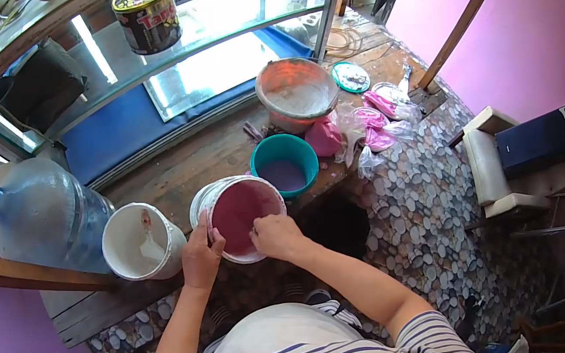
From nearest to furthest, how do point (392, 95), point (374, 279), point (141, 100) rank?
point (374, 279), point (141, 100), point (392, 95)

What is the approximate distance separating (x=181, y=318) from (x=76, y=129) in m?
0.747

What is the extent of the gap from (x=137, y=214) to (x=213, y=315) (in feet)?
2.692

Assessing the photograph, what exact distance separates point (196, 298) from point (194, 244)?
0.104 metres

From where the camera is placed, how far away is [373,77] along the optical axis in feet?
3.422

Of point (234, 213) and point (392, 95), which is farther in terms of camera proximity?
point (392, 95)

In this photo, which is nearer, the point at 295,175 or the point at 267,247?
the point at 267,247

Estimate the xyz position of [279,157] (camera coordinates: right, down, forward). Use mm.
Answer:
(-8, -51, 734)

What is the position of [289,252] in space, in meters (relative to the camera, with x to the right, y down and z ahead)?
(0.014, 0.132, 0.458)

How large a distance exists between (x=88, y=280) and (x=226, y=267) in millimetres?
958

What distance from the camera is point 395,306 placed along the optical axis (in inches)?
14.94

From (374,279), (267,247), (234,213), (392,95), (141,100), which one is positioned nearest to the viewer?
(374,279)

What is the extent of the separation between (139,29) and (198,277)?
1.873 feet

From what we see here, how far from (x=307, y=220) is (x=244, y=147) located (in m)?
0.623

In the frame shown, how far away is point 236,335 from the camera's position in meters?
0.383

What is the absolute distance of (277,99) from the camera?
2.729ft

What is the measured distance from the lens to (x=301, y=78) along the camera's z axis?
2.801ft

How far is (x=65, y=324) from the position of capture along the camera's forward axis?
0.549 meters

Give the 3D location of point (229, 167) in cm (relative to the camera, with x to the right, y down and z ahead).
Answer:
(-16.4, -2.7, 82.5)

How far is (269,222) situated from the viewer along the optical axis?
502mm

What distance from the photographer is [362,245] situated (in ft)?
4.041

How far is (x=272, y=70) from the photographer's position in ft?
2.664

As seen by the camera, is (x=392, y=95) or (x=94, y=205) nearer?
(x=94, y=205)
